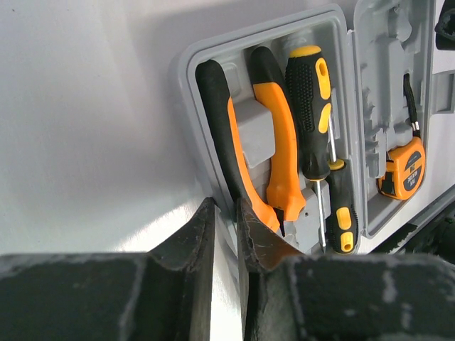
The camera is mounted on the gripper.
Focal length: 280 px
Should I tell a person facing the camera to turn to their left from the round orange tape measure at (403, 169) to find the orange-handled pliers at (284, 157)? -> no
If you push the round orange tape measure at (403, 169) toward the centre of the photo, on which side of it are you, right or left? -> right
Zoomed in at the bottom of this image and scrolling up, which of the large screwdriver at (309, 92) or the small screwdriver at (341, 207) comes into view first? -> the small screwdriver
